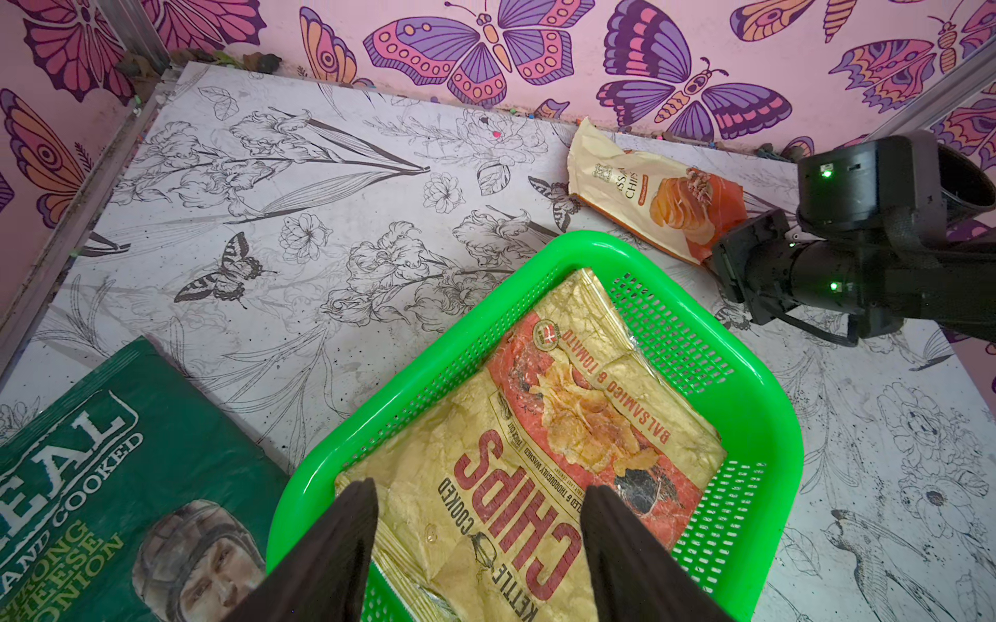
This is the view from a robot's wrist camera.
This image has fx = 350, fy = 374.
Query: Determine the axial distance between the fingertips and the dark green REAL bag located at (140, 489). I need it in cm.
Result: 11.4 centimetres
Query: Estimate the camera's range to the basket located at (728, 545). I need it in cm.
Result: 26.3 centimetres
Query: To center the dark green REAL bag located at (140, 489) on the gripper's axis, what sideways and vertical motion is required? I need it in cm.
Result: 25.7 centimetres left, 14.7 centimetres down
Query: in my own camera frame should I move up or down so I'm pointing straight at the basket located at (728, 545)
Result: down
